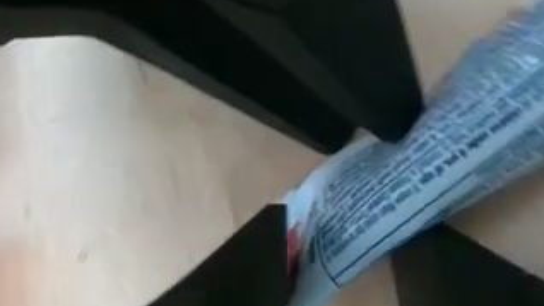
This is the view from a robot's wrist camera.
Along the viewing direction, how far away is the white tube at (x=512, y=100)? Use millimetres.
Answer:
About 90 mm
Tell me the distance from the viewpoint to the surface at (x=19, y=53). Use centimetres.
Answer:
About 20.6 cm
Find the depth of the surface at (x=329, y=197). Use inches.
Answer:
About 4.2 in
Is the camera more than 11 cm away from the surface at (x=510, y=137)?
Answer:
No
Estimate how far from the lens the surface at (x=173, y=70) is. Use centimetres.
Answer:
About 11.6 cm
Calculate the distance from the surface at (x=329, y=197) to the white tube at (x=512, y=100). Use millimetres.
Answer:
About 38 mm
